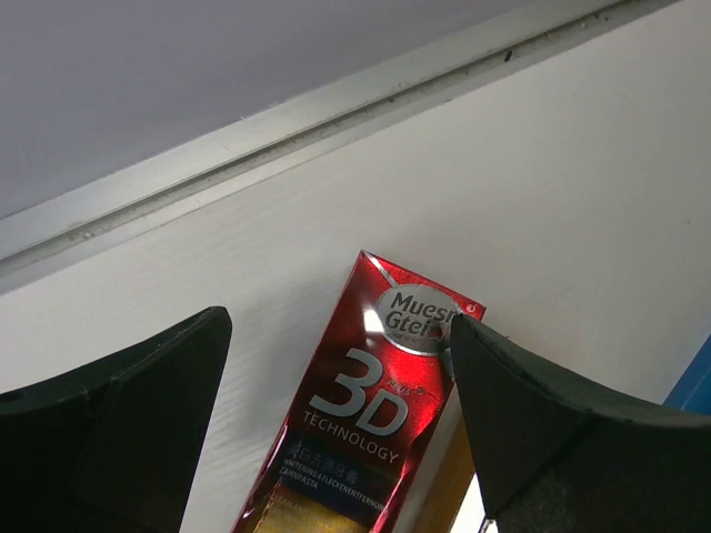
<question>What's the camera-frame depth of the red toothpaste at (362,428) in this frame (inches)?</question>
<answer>about 6.5 in</answer>
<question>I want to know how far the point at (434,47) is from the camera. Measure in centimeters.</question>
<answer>about 25.1 cm</answer>
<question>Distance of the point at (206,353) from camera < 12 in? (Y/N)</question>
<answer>Y</answer>
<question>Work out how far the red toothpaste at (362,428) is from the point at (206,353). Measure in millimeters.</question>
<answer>about 70 mm</answer>
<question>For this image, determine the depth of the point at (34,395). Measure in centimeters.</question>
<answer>about 7.6 cm</answer>
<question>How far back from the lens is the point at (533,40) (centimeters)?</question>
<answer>about 24.7 cm</answer>
